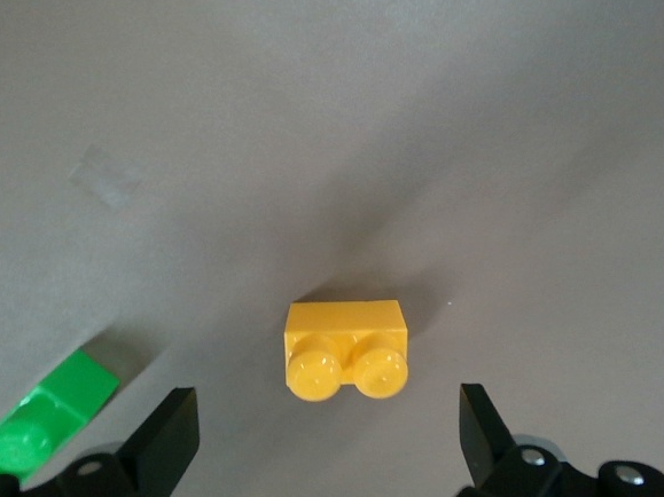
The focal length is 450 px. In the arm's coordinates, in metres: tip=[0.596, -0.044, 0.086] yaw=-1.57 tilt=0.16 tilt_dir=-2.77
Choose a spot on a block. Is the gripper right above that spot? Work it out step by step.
Block: at (338, 342)
Where the gripper would land: (331, 303)
Gap right in the image ≈ 0.003 m
Gap up in the image ≈ -0.012 m
Image right, in the arm's axes = (cos(yaw), sin(yaw)) = (cos(-1.57), sin(-1.57)) = (0.001, -1.000)
Image up, in the arm's axes = (-sin(yaw), cos(yaw)) = (1.000, 0.001)
Move = gap right · image right + gap up · image up = 0.003 · (0.001, -1.000) + (-0.012) · (1.000, 0.001) = (-0.012, -0.003) m
New position = tip + move = (0.596, -0.044) + (-0.012, -0.003) = (0.584, -0.047) m
Distance to move = √((-0.012)² + (-0.003)²) = 0.012 m
Lined up (within 0.02 m)? 0.012 < 0.02, so yes
